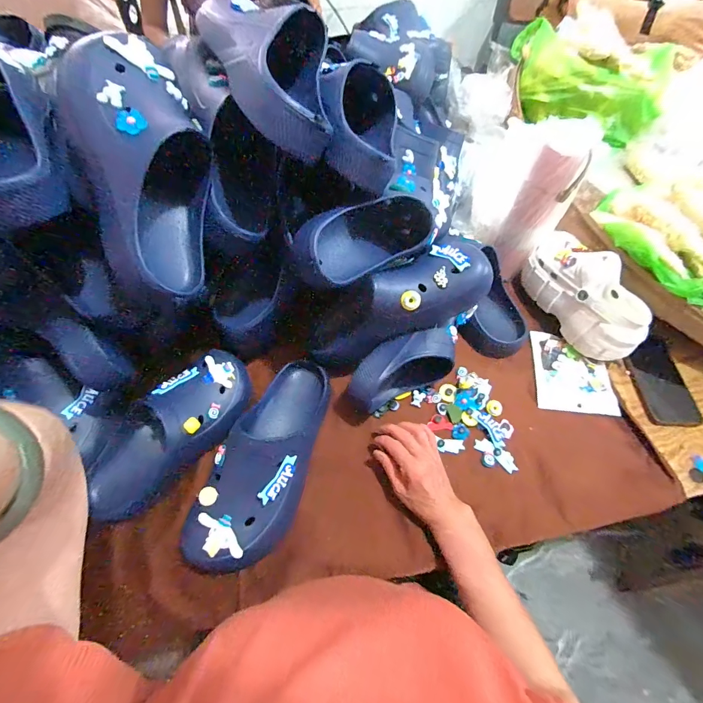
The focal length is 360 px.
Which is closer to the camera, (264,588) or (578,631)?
(264,588)

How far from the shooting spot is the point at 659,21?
0.913 meters

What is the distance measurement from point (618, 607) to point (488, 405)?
83.7 centimetres

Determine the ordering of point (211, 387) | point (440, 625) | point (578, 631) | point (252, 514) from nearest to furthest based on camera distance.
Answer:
point (440, 625) → point (252, 514) → point (211, 387) → point (578, 631)

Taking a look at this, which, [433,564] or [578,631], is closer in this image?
[433,564]

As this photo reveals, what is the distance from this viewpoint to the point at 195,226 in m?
0.406

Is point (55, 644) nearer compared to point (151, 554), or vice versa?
point (55, 644)

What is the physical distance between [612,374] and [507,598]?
39.4cm

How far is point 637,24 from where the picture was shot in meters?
0.941

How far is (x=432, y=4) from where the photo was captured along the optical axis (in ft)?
6.602

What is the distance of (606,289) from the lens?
1.905 feet

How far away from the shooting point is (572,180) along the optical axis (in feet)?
1.722

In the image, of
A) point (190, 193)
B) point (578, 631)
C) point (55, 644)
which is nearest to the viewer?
point (55, 644)

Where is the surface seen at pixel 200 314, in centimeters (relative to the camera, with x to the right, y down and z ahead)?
(-20.9, -5.1, 49.9)

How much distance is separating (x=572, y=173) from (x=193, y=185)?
0.507m

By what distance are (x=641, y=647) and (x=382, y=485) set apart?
0.951 meters

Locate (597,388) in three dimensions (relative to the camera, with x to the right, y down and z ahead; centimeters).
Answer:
(38.4, 5.8, 56.3)

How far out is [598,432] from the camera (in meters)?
0.541

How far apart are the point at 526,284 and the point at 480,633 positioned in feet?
1.802

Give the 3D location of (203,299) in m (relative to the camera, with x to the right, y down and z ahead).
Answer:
(-0.202, -0.072, 0.493)

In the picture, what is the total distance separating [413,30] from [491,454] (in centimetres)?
84.2

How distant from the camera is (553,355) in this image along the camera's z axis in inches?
23.39

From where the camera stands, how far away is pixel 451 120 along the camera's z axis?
824 mm
